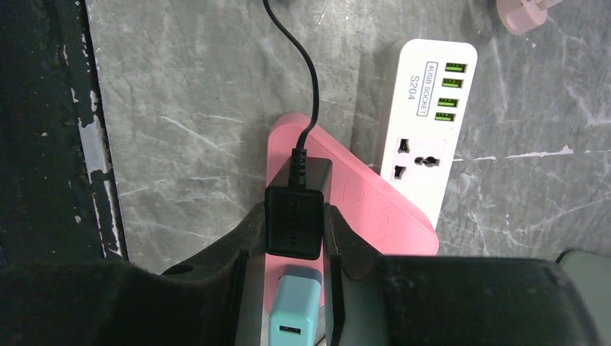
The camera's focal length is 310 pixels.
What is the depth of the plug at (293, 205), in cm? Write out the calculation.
Physical size ≈ 2.6 cm
Edges: (263, 201), (323, 209)
Size in pixels = sqrt((323 - 263)^2 + (209 - 201)^2) = 61 px
Depth = focal length * physical size / size in pixels = 310 * 2.6 / 61 = 13.2 cm
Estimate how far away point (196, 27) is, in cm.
17.6
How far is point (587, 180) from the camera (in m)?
0.366
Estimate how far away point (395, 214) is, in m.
0.198
